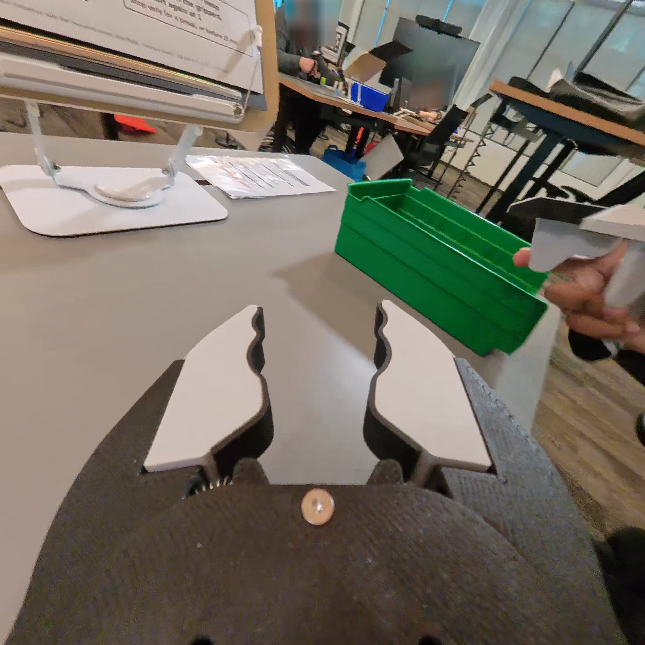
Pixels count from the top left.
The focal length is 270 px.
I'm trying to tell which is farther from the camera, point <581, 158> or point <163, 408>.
point <581, 158>

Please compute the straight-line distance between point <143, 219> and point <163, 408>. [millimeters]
I'd say 358 mm.

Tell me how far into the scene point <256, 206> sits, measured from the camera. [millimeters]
That's 469 mm.

